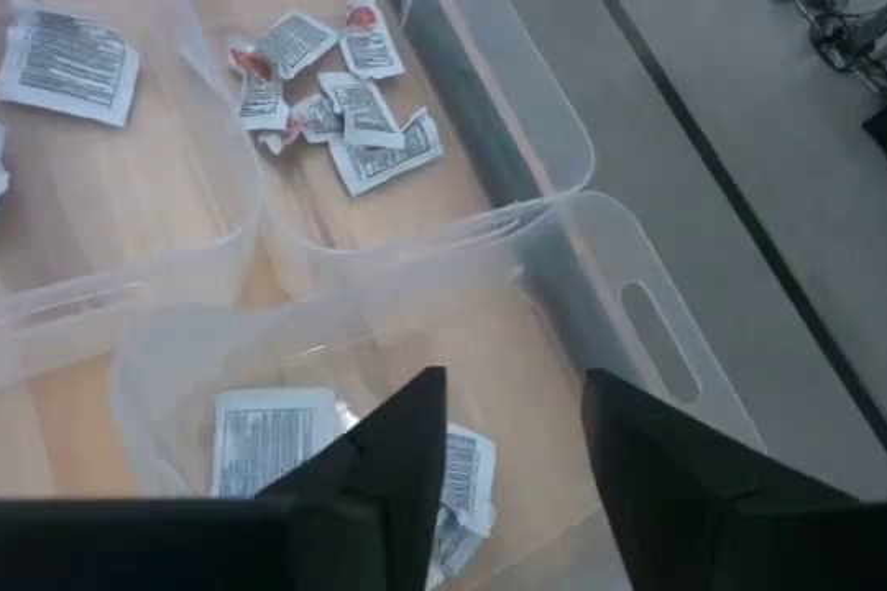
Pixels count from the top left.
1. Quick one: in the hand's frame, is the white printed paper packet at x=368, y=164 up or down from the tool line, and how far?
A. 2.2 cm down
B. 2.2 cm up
B
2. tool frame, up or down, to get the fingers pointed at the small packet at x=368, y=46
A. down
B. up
B
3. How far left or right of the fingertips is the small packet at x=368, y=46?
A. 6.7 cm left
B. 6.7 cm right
A
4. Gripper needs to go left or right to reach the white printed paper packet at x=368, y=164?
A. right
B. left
B
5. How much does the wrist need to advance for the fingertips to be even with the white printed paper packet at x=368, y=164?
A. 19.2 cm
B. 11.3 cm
A
